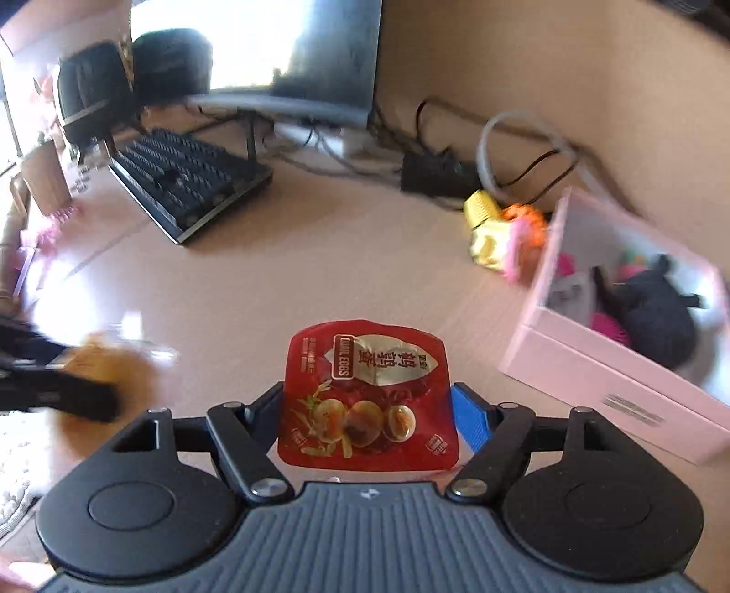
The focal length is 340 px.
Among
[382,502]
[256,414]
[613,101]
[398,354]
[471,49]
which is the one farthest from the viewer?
[471,49]

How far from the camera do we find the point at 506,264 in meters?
0.273

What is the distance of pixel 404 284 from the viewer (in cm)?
27.6

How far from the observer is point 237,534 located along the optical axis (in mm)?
45

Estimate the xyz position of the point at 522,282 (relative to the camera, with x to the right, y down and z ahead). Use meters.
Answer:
(0.135, -0.025, 0.277)

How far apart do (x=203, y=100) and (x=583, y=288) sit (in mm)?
639

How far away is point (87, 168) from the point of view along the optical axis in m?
0.557

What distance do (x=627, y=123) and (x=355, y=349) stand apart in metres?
0.369

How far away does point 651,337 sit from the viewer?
173mm

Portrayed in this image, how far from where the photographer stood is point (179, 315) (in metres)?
0.254

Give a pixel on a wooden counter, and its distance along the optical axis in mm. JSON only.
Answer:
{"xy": [320, 256], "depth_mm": 301}

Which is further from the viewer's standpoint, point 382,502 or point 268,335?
point 268,335

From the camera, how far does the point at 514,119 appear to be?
1.097 feet

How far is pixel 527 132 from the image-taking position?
0.334m

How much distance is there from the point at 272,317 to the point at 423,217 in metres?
0.188

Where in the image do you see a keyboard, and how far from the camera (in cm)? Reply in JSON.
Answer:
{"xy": [187, 183], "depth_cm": 35.4}

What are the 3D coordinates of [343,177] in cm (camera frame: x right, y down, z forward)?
(-3.0, -16.6, 40.7)

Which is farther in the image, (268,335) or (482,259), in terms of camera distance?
(482,259)

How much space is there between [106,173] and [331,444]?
0.739 m
